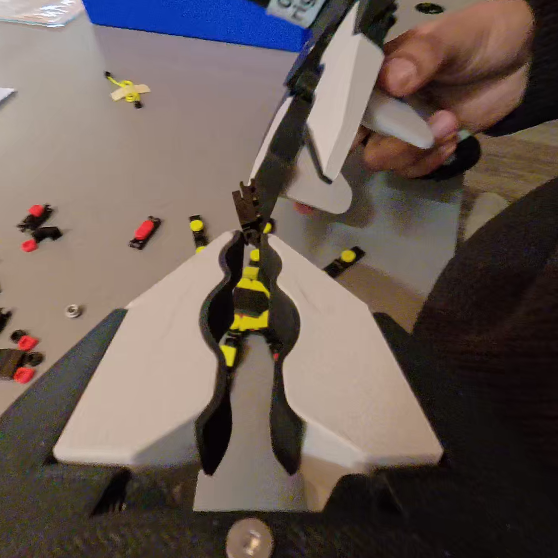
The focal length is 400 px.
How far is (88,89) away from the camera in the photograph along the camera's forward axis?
1.242 feet

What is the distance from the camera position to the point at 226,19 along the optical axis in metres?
0.418

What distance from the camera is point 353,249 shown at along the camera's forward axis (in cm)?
25.9

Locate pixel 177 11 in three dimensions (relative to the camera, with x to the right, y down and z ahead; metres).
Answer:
(-0.112, -0.292, 0.424)

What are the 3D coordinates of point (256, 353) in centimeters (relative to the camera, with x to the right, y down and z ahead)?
(-1.4, 4.0, 21.9)

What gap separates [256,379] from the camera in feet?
0.689

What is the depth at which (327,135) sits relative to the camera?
147 mm

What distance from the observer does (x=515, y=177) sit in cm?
137.8

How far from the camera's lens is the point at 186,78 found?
39.4 cm

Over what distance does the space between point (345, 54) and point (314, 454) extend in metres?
0.151

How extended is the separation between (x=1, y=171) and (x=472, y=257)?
34.5 centimetres

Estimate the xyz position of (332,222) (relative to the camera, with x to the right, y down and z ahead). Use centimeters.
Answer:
(3.5, -3.9, 27.9)

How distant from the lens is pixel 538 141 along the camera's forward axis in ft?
4.907

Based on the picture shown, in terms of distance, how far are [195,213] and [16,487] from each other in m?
0.237

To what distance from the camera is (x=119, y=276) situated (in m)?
0.247
